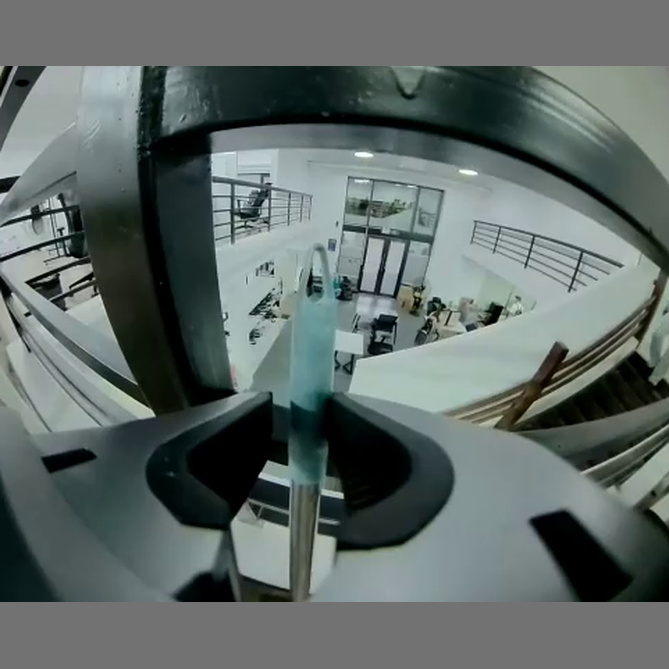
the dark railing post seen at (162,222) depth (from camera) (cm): 5
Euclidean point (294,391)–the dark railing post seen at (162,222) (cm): 9
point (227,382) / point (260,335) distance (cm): 432
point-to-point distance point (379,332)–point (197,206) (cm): 503
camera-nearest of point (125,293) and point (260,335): point (125,293)
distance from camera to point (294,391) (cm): 10
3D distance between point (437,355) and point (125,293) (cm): 201
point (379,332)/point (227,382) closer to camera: point (227,382)
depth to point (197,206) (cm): 6
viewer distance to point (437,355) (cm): 180
